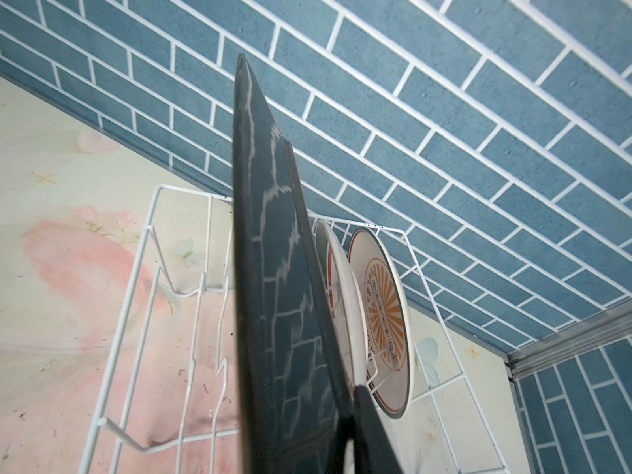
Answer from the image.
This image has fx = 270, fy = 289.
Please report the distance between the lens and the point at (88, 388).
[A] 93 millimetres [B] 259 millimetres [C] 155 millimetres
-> B
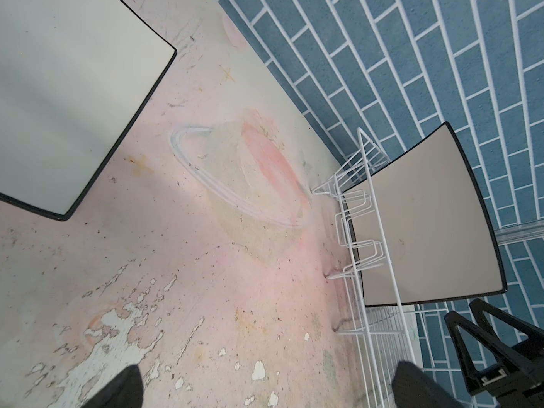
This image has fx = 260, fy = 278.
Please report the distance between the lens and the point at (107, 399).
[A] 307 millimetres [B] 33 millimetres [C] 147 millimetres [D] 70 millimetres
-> D
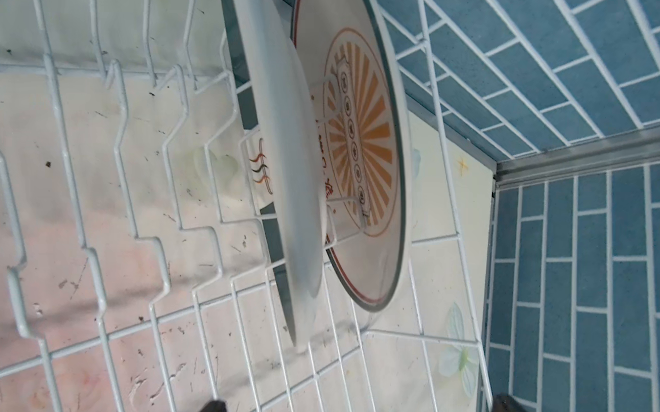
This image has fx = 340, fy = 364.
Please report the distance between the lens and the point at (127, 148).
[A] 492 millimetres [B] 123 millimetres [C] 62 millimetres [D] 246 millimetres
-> D
